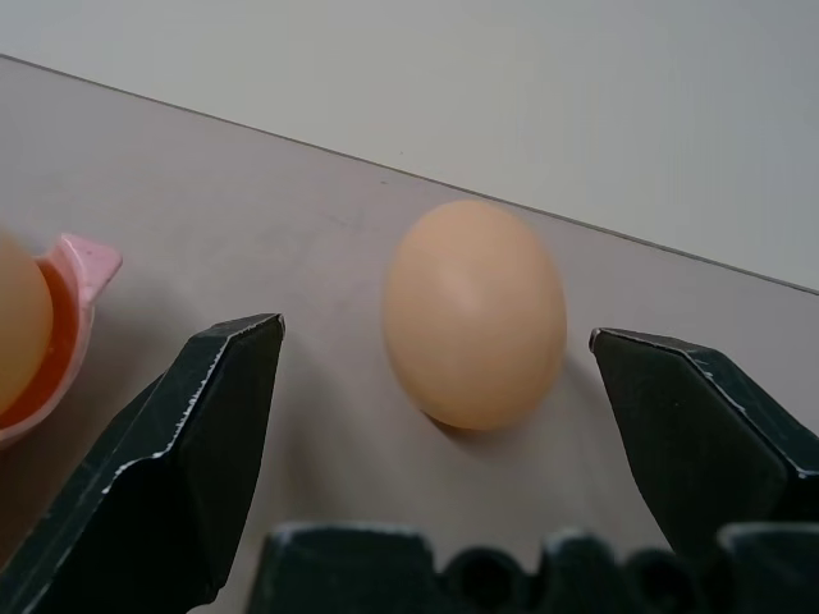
(1) From this vantage point, how far off is the egg seen at column 474, row 307?
Solution: 97 millimetres
(2) How wide is the egg seen at column 474, row 307 from the gripper's point of view?
Solution: 40 millimetres
